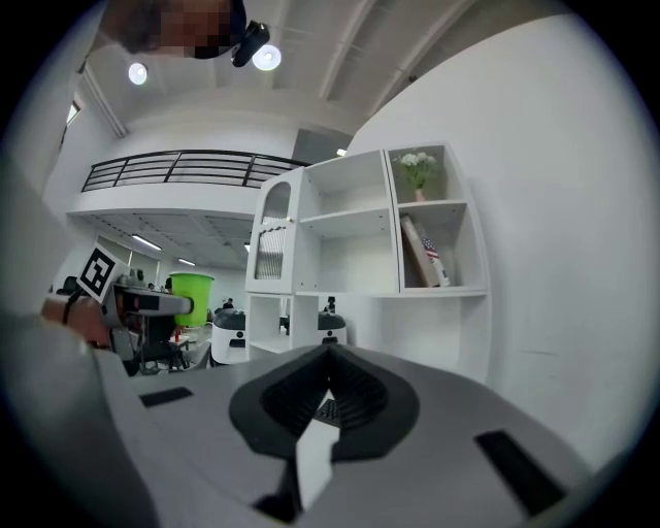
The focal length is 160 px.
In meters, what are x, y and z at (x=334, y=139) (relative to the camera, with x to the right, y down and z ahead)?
(0.087, -3.034, 3.186)

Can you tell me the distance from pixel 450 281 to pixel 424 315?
288 mm

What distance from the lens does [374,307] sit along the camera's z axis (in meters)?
1.28

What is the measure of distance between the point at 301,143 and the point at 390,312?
3860 millimetres

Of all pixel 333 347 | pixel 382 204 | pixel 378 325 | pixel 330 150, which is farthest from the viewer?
pixel 330 150

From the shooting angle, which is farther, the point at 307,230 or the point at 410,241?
the point at 307,230

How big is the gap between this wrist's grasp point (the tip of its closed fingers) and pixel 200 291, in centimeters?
20.7

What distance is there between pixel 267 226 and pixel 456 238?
2.883ft

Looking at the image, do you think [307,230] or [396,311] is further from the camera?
[396,311]

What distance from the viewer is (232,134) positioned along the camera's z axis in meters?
2.36

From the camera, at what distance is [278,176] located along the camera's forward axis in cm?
78.9

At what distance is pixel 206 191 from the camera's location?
1894 millimetres

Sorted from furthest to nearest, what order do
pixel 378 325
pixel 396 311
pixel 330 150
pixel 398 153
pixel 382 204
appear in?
1. pixel 330 150
2. pixel 378 325
3. pixel 396 311
4. pixel 382 204
5. pixel 398 153

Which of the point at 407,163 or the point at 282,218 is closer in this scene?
the point at 407,163

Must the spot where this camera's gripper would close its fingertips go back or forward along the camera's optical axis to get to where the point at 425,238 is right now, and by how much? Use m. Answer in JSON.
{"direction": "forward", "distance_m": 0.402}

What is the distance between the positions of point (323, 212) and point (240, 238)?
9.840 ft

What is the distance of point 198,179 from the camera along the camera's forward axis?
2.00 m

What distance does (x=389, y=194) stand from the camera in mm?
541

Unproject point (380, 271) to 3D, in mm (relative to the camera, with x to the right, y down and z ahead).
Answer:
(237, 36, 733)

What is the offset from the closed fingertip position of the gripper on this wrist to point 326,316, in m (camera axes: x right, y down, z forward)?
(-0.039, 0.455, 1.377)

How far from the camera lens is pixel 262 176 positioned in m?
2.37

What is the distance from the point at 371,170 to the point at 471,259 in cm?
61.6

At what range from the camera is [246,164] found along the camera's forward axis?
231.4 cm

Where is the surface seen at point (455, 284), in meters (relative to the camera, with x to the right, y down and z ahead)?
(0.553, 0.088, 0.582)

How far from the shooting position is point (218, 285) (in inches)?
225.01

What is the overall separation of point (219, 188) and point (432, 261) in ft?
9.21

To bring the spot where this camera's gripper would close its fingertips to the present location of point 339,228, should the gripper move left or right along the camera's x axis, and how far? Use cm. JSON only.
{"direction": "right", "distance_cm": 4.9}
